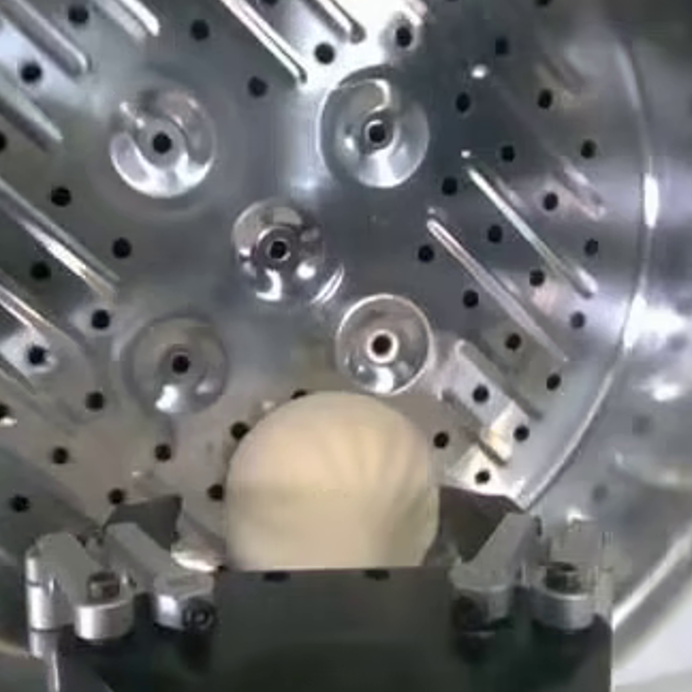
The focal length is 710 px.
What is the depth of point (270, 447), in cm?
24.2
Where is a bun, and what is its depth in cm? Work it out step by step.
Pixel: (332, 485)
Edge pixels: (227, 480), (438, 480)
Size in pixels = 438 - 227 = 211 px
True size: about 7.3 cm
Distance = focal length * true size / size in pixels = 710 * 7.3 / 211 = 24.6 cm
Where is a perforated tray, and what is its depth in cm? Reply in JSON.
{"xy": [37, 229], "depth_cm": 22.3}
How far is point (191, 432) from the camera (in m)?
0.25
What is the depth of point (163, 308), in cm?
23.6
